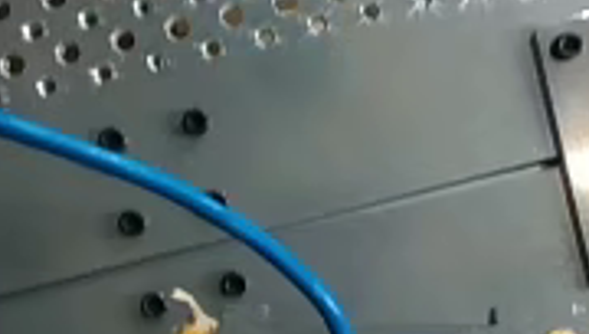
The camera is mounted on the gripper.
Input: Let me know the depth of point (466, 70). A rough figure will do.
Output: 36 cm
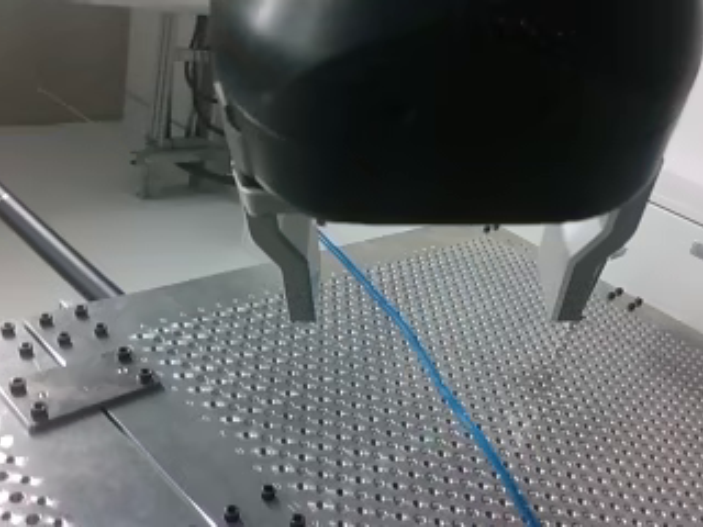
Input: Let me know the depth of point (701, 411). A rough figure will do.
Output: 69 cm
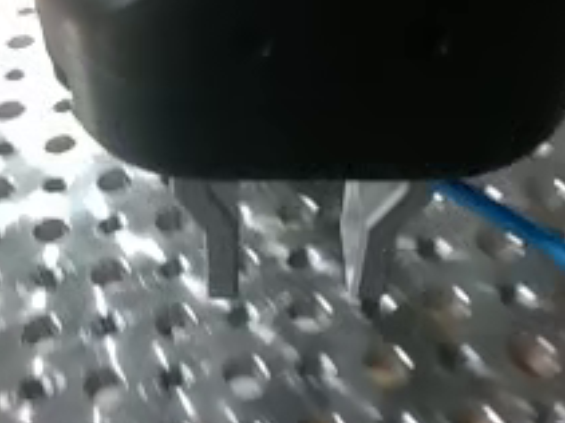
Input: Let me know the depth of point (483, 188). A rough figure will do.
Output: 19 cm
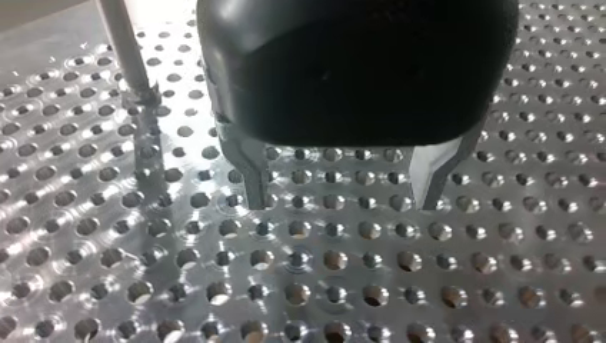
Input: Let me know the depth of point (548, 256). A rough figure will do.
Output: 17 cm
